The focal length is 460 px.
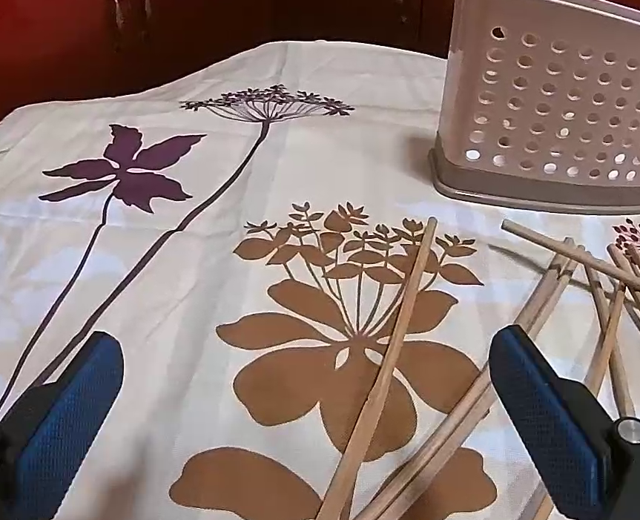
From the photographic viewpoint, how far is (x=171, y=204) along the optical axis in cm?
28.6

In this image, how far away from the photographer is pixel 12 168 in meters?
0.32

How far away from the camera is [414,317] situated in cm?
23.0

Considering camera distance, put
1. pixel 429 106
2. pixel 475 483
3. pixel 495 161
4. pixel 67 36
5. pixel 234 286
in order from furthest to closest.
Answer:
pixel 67 36, pixel 429 106, pixel 495 161, pixel 234 286, pixel 475 483

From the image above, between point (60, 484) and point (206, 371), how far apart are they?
125 millimetres

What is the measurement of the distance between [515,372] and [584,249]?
20.4 cm

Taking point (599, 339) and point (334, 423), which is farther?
point (599, 339)

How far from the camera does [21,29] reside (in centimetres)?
49.1

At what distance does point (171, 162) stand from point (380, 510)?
0.27 m

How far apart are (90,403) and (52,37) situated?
26.45 inches

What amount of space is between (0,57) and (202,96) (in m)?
0.35

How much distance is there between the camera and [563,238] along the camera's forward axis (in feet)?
0.91

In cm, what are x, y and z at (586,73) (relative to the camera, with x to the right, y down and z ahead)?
(16.4, -10.8, 22.5)

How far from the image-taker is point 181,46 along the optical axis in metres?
0.76

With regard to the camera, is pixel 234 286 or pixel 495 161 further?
pixel 495 161

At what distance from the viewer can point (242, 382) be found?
198 mm

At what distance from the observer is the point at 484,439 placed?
7.05 inches

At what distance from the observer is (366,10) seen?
0.79 meters

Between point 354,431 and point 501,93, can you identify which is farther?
point 501,93

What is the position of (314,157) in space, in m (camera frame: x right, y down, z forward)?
(-0.004, -0.076, 0.332)

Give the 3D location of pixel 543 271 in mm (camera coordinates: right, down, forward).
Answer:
(136, 10, 254)

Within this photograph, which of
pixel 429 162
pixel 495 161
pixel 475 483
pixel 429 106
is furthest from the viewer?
pixel 429 106

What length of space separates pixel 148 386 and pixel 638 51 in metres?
0.33
